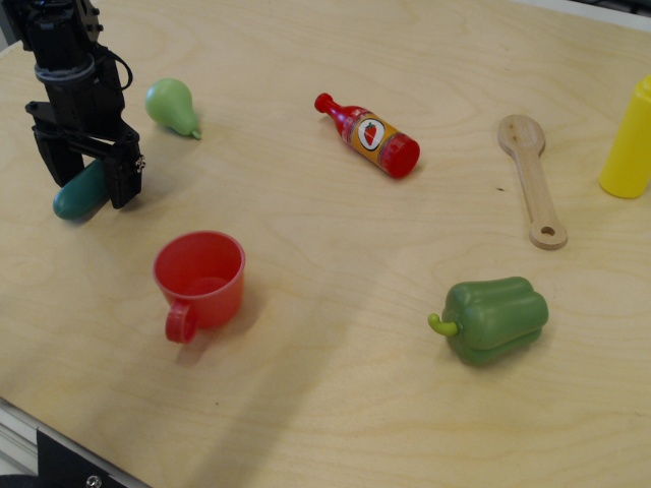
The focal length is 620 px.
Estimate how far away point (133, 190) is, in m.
0.495
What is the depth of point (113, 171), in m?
0.455
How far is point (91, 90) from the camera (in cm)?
44.0
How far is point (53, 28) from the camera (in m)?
0.398
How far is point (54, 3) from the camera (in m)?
0.418
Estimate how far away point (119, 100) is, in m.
0.470
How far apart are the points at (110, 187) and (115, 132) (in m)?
0.045
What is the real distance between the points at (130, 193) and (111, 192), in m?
0.020
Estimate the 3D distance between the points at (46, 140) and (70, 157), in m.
0.031
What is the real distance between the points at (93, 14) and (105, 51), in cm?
2.9
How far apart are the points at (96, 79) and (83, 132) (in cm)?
3.9
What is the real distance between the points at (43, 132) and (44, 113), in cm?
1.6
